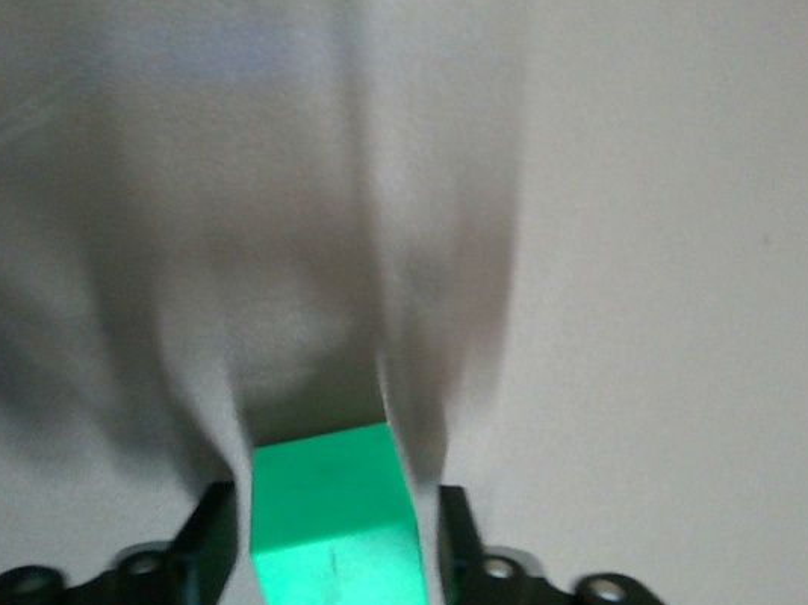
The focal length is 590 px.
- I need the distance between the fingertips and the green cube seen at [336, 560]. Answer in mm.
= 42
